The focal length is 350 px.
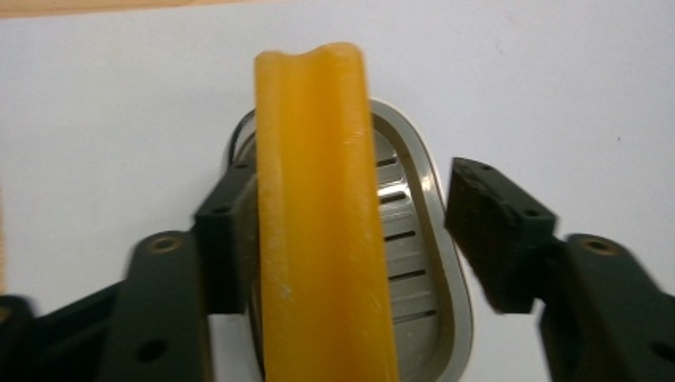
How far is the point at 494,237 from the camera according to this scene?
0.085 meters

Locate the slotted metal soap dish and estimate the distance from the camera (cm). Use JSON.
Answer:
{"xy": [414, 263], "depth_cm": 14.4}

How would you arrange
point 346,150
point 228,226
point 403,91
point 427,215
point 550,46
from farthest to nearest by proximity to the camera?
point 550,46 > point 403,91 > point 427,215 > point 346,150 > point 228,226

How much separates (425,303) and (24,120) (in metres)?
0.209

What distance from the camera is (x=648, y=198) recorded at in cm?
22.7

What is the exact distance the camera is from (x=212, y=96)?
19.0 centimetres

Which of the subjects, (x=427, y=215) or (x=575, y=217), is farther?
(x=575, y=217)

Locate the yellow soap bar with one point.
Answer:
[323, 231]

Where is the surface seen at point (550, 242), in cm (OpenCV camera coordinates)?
(4.7, 1.1, 7.6)

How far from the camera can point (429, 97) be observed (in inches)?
8.44

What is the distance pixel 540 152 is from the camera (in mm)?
220

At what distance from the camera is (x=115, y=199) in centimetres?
16.9

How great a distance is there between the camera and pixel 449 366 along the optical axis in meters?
0.127

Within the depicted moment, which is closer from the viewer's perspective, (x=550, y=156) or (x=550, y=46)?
(x=550, y=156)

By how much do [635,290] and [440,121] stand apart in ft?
0.536

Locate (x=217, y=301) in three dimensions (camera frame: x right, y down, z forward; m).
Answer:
(-0.028, 0.025, 0.079)

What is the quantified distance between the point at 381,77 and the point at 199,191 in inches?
4.93

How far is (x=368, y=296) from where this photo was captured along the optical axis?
8.0 centimetres

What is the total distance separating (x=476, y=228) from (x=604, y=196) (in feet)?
0.611
